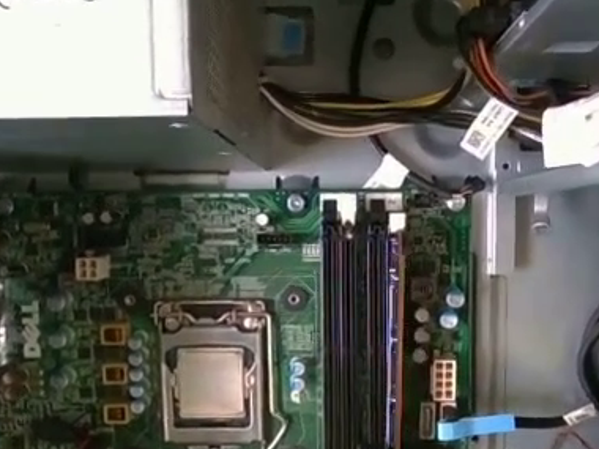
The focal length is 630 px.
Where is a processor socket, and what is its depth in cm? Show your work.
Location: (216, 342)
Edges: (215, 302), (226, 443)
Size in pixels = √((226 − 215)² + (443 − 302)²) = 141 px
Physical size ≈ 6.6 cm
Distance = focal length × physical size / size in pixels = 630 × 6.6 / 141 = 29.5 cm
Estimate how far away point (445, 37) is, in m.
0.288
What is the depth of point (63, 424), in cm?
28.9
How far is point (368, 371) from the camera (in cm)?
28.2
